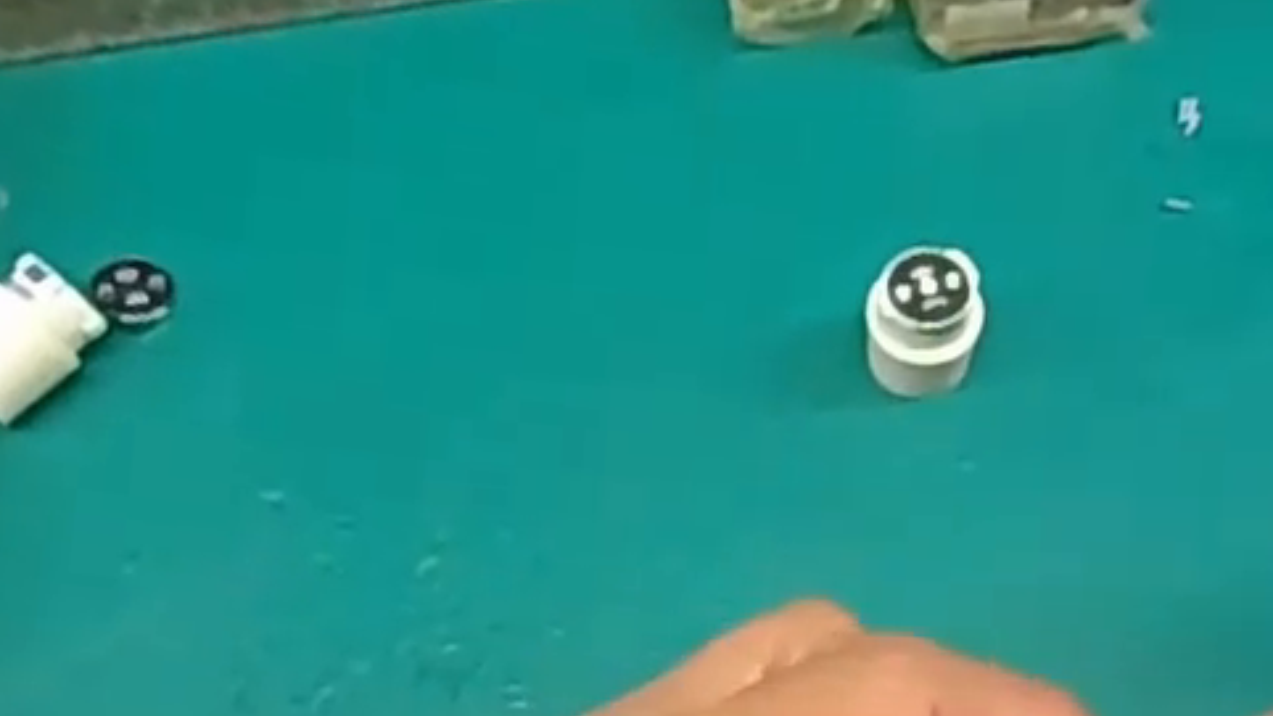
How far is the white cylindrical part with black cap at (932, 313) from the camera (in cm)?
32.3
